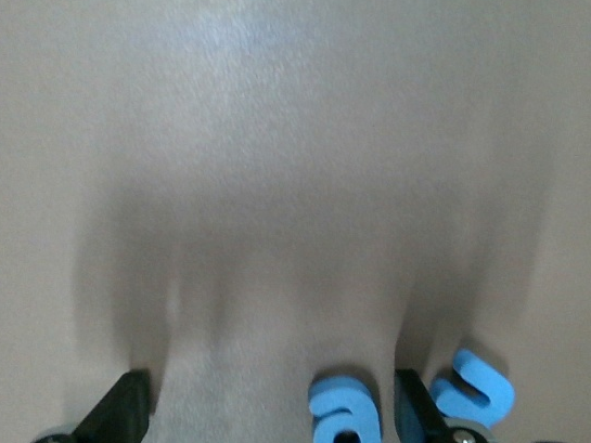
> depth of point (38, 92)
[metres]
The range from the camera to point (38, 92) is 0.14 metres.
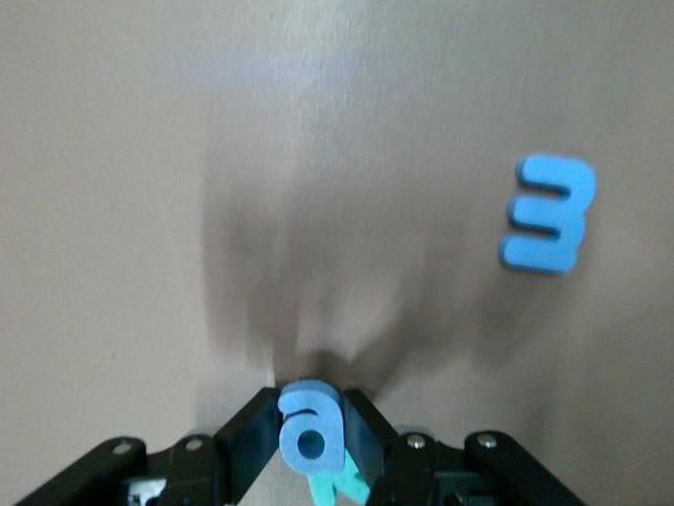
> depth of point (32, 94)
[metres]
The range from the camera to point (32, 94) is 0.15 metres.
